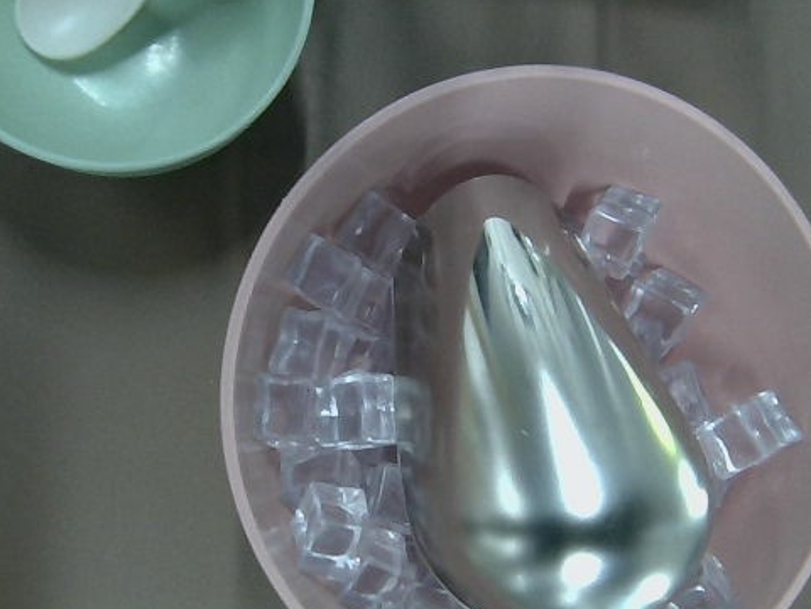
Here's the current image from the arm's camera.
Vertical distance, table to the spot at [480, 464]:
8.9 cm
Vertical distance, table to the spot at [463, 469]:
8.7 cm
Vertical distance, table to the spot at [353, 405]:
5.8 cm
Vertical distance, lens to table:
31.9 cm
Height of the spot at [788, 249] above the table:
8.7 cm
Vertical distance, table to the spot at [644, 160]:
7.1 cm
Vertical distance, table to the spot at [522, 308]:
8.4 cm
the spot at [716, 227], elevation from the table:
6.7 cm
